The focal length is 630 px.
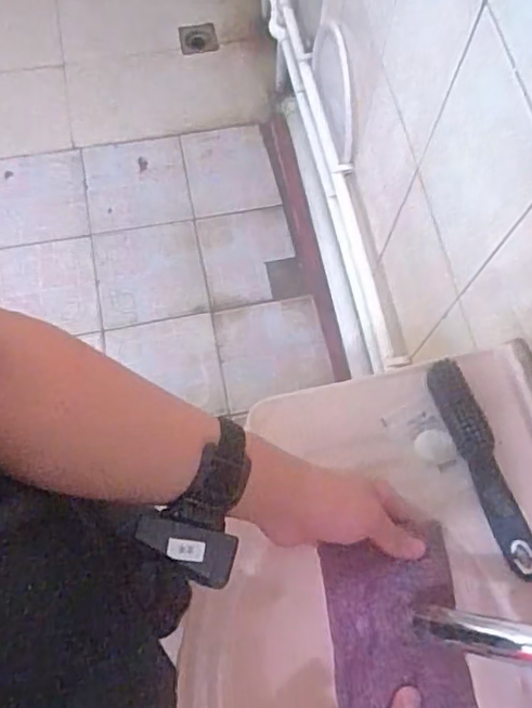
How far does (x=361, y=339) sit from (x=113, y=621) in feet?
3.111

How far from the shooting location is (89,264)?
1.400m

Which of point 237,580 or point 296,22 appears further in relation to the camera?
point 296,22

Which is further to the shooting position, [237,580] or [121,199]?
[121,199]

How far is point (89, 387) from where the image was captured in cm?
39.1

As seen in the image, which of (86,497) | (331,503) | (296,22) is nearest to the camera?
(86,497)

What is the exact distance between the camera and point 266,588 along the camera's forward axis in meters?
0.643

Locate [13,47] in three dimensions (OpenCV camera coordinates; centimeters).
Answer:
(-62.4, -76.0, 151.4)

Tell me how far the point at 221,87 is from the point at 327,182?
47.3cm

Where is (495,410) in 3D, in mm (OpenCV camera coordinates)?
(240, 59, 653)

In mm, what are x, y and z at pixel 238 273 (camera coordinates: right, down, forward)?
(-61, -186, 1420)

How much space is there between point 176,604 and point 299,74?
1149 millimetres

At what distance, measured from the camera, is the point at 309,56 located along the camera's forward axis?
1203 millimetres

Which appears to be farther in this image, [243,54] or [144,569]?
[243,54]

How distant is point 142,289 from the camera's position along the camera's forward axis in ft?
4.610

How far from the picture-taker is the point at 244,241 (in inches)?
56.48

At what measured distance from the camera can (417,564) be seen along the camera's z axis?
0.489 metres

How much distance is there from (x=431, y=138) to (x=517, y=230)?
0.708 ft

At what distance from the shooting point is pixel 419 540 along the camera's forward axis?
49.3 centimetres

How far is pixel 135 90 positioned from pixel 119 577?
1390mm

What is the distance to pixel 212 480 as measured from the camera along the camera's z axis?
0.433 metres

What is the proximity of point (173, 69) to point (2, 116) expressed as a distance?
47.4 centimetres

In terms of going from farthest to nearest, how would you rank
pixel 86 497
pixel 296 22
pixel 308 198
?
1. pixel 308 198
2. pixel 296 22
3. pixel 86 497
